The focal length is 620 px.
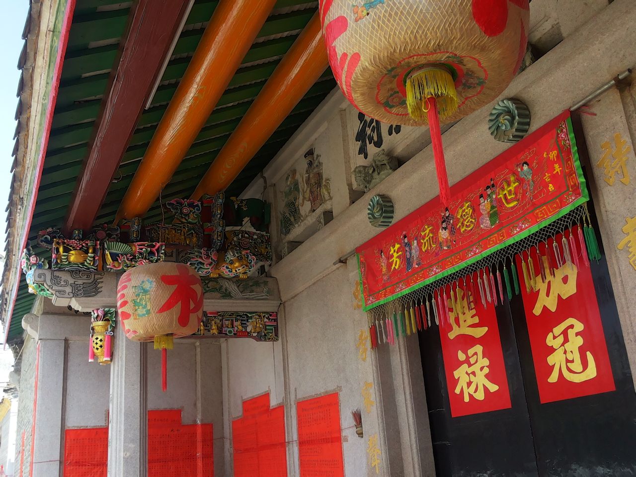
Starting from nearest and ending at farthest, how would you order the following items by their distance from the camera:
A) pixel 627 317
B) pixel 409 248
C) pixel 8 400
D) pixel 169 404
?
pixel 627 317, pixel 409 248, pixel 169 404, pixel 8 400

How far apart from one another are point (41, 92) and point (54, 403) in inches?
206

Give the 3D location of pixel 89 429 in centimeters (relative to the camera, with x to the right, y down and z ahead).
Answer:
(-295, 247, 799)

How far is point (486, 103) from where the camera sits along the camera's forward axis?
2.23 m

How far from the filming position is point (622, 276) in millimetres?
2834

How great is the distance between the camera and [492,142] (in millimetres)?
3721

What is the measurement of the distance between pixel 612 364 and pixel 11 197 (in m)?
5.14

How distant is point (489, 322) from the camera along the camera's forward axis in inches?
166

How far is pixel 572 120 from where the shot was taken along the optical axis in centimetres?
315

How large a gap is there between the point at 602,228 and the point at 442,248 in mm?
1096

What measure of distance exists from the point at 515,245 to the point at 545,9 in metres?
1.32

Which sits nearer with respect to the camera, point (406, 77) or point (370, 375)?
point (406, 77)

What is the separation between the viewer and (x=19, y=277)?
684 centimetres

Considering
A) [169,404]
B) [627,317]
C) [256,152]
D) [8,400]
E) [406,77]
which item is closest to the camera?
[406,77]

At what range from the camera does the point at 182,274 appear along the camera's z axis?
495 centimetres

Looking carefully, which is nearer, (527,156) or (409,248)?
(527,156)

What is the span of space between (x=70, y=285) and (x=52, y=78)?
2.69 metres

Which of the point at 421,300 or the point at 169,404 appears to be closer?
the point at 421,300

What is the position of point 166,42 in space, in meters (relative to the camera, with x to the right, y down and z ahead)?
(-0.85, -1.10, 3.49)

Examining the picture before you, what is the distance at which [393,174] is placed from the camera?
4.59 meters

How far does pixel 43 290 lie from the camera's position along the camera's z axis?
5.72 meters

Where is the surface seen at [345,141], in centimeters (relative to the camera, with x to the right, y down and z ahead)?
(24, -86, 548)

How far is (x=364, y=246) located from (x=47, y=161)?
8.61ft
